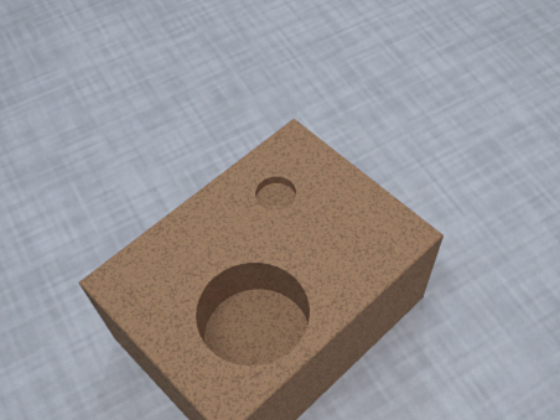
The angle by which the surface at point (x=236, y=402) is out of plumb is 90°.
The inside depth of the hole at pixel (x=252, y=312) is 0.8 inches.
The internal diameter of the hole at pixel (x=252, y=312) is 1.5 inches.
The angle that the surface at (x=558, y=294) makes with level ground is 0°.
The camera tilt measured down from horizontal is 56°.
